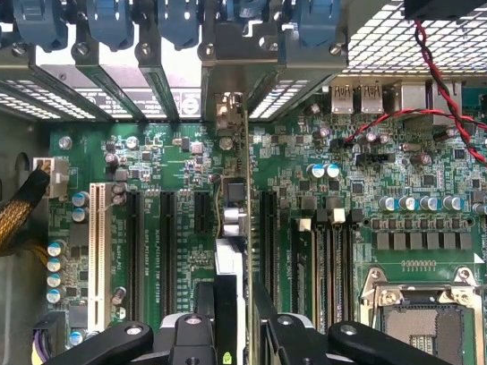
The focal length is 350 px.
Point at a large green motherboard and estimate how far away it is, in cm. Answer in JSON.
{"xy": [320, 255], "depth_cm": 21.7}
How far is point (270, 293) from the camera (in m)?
0.215
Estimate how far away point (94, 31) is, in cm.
10.1
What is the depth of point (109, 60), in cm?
11.5
